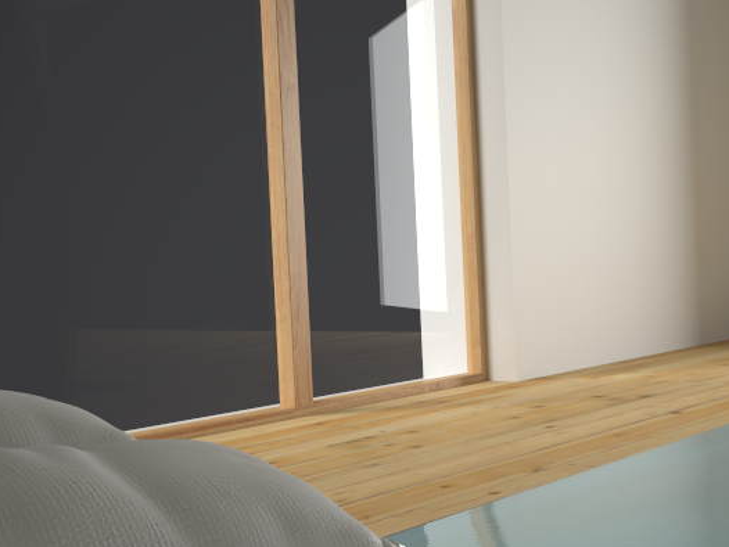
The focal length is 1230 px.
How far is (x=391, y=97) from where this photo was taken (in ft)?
13.6

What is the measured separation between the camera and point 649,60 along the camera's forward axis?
524cm

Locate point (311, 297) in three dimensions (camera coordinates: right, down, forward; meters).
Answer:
(-0.16, 0.07, 3.82)

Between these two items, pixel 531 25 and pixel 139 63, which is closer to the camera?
pixel 139 63

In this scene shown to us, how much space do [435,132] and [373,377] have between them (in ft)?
3.00

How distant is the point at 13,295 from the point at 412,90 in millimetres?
1720

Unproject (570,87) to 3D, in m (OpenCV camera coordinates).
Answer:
(0.80, -0.72, 4.74)

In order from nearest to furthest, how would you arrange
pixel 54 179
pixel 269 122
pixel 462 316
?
pixel 54 179 → pixel 269 122 → pixel 462 316

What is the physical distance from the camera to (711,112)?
5.70m

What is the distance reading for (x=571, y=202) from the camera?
4722mm

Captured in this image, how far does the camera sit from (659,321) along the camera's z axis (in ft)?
17.2

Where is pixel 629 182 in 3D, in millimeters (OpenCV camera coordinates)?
(1106, -381, 5082)

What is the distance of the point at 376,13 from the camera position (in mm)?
4094

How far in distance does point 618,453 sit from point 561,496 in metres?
0.49

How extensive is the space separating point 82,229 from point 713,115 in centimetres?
351

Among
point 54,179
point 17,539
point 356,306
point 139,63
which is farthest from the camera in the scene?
point 356,306

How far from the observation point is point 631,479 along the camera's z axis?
2486 millimetres

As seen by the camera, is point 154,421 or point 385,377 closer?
point 154,421

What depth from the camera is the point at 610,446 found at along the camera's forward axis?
9.54 feet

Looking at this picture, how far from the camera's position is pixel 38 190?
3082mm

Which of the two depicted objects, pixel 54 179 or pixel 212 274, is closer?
pixel 54 179

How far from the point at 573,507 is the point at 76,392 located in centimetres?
144

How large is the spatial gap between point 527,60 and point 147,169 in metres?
1.73
